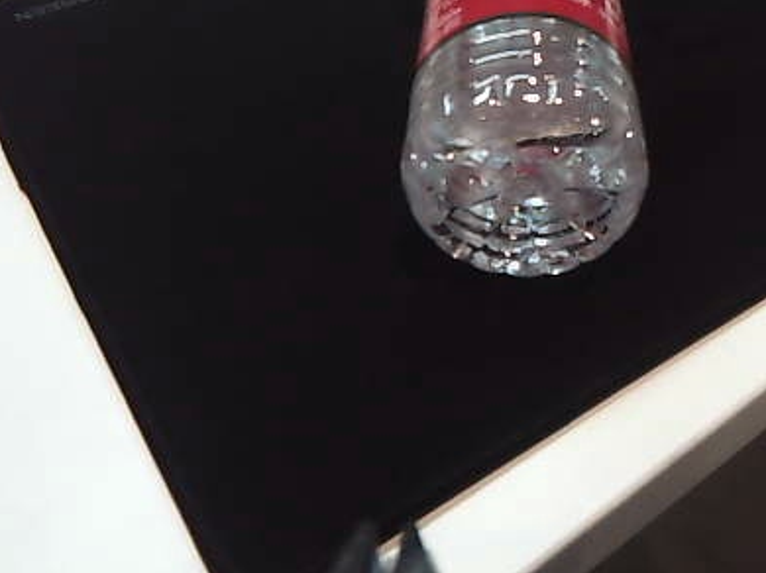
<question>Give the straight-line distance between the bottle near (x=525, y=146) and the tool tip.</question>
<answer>13.5 centimetres</answer>
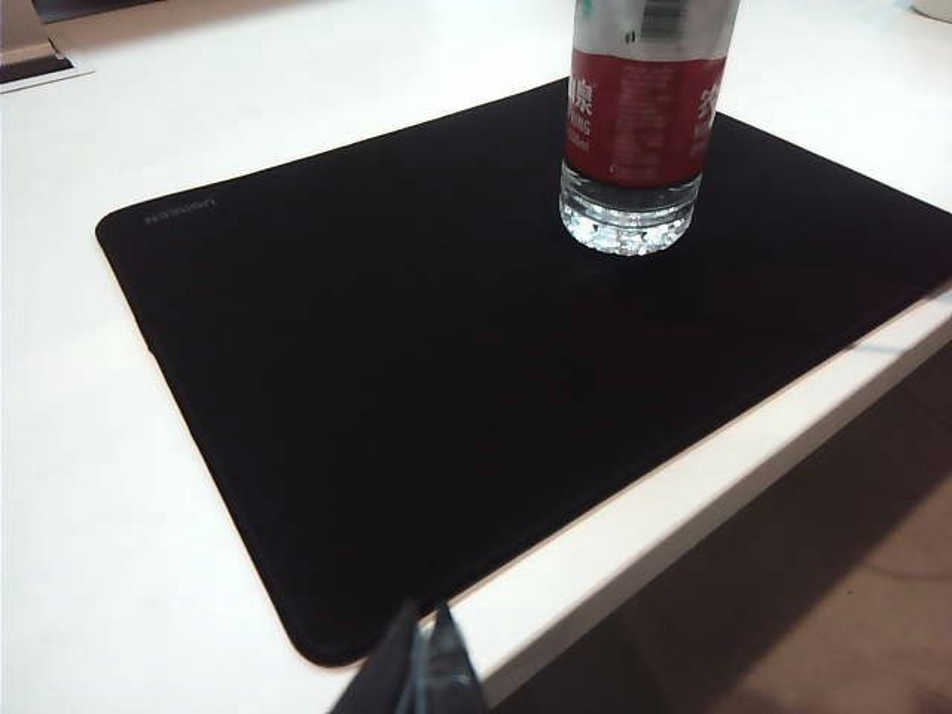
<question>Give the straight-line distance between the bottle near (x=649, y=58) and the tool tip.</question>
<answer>22.5 centimetres</answer>
